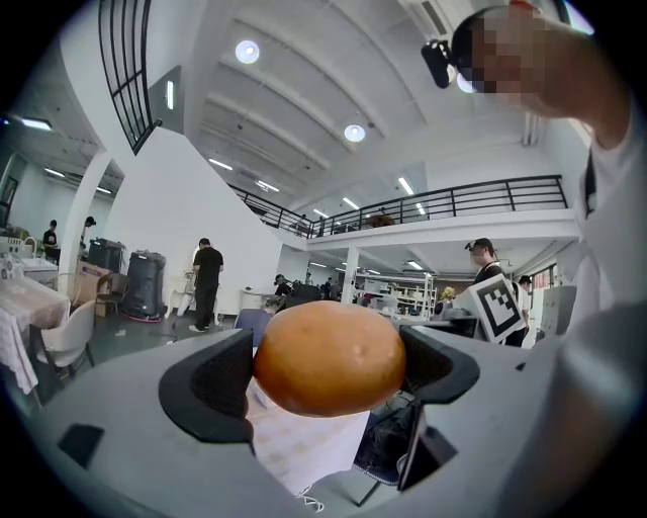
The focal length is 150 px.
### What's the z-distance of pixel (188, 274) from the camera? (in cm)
Estimated at 213.3 centimetres.

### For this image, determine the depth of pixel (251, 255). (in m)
Roughly 3.072 metres.

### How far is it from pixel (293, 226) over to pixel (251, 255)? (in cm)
Estimated: 270.3 centimetres.

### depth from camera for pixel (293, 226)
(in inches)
The depth is 216.5 inches.

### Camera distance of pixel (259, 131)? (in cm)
398.3 centimetres, roughly.

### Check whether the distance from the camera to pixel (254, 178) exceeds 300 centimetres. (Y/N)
Y

